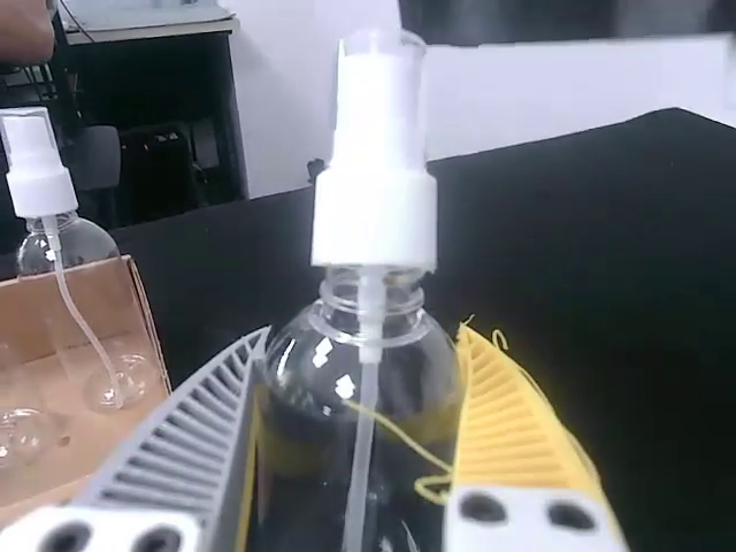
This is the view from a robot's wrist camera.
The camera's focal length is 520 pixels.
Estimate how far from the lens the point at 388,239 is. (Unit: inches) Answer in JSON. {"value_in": 3.7}
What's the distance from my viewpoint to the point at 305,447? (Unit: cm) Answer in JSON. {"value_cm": 10.0}
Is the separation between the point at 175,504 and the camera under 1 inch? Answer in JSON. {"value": false}
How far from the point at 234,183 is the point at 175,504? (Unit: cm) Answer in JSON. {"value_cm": 159.4}
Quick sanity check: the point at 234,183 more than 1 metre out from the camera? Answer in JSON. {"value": true}
